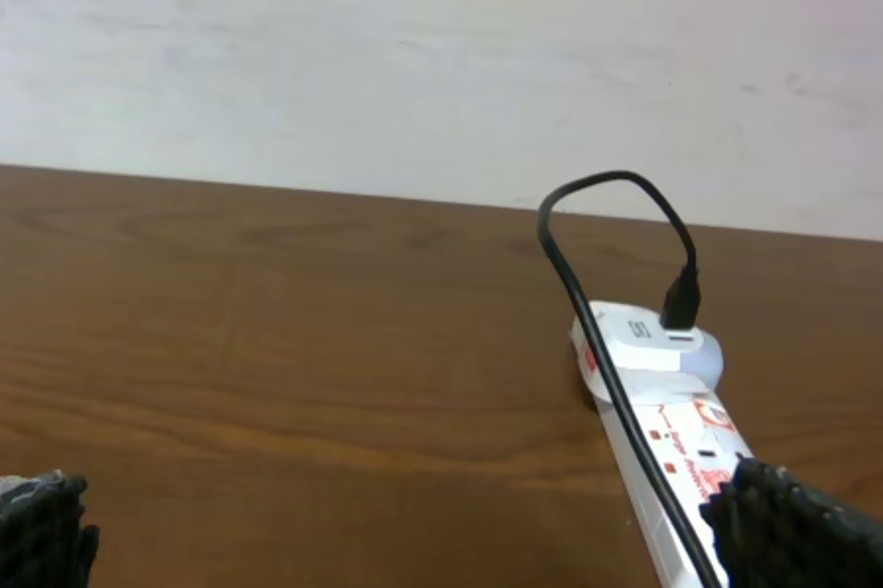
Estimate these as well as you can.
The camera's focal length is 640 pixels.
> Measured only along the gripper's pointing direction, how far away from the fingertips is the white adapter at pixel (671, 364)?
24.1 centimeters more.
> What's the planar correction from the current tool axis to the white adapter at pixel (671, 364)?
The sideways and vertical offset from the gripper's axis to the white adapter at pixel (671, 364) is 15.9 centimeters right and 11.4 centimeters down.
